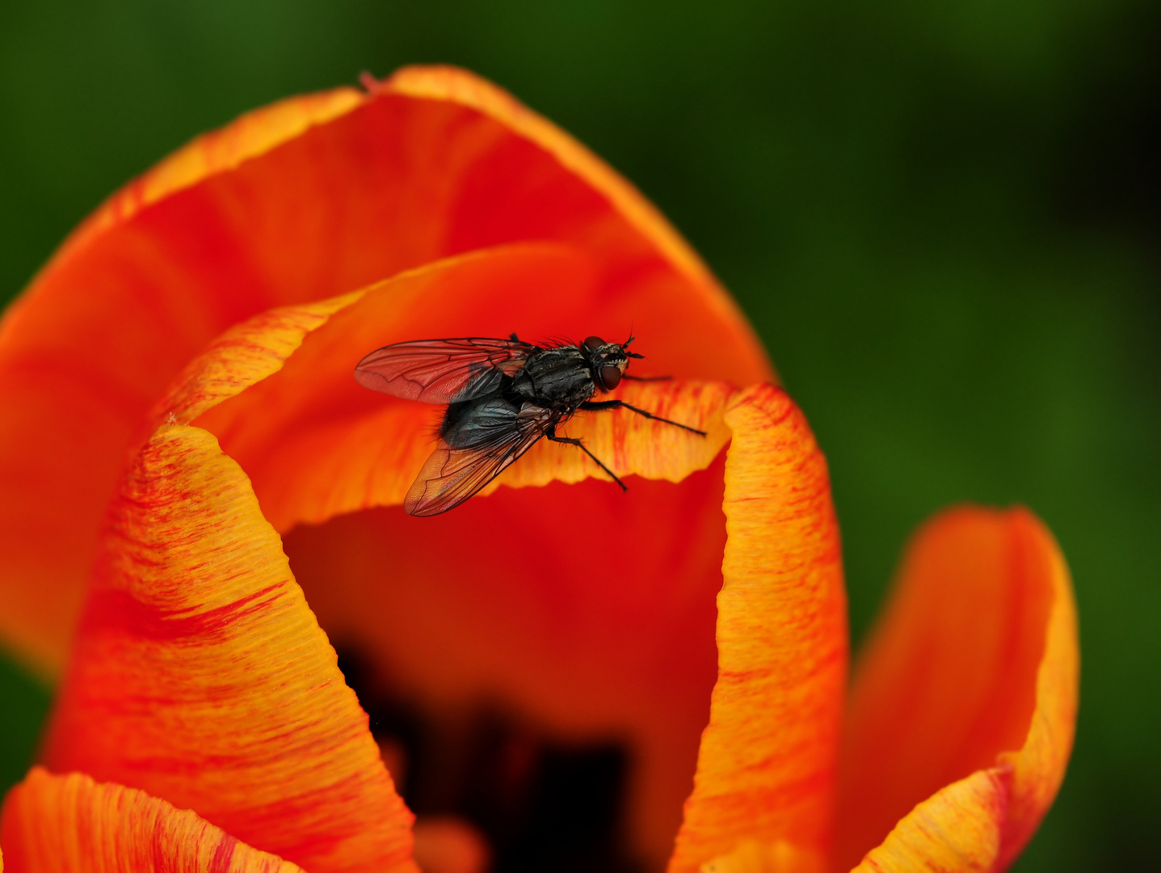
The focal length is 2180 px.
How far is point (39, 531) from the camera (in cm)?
9.7
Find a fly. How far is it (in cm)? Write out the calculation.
Position in the image: (494, 403)
Opposite edges: (363, 385), (648, 378)
Size in the image = √((648 − 363)² + (385 − 378)²) = 285 px
True size ≈ 1.2 cm
Distance = focal length × true size ÷ size in the image = 2180 × 1.2 ÷ 285 = 9.2 cm
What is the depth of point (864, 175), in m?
0.11
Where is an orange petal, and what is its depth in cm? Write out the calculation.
Position in the image: (388, 439)
Opposite edges: (156, 415), (727, 388)
Size in the image = √((727 − 156)² + (415 − 388)²) = 572 px
True size ≈ 2.2 cm
Distance = focal length × true size ÷ size in the image = 2180 × 2.2 ÷ 572 = 8.4 cm
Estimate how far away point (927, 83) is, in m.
0.11
